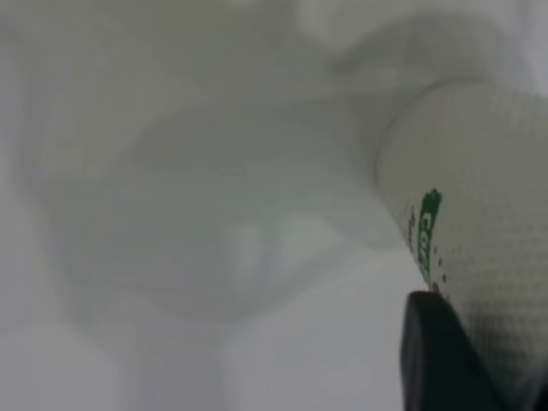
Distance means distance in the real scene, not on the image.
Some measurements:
The straight-line distance between the spot at (98, 296) and the spot at (99, 41) is 0.105 m.
The z-distance from the camera to the spot at (52, 324) is 0.226 m.
The spot at (98, 296) appears at a camera distance of 0.224 m.
The scene depth at the spot at (276, 168) is 0.212 m.
The spot at (118, 44) has a depth from the camera of 0.180 m.
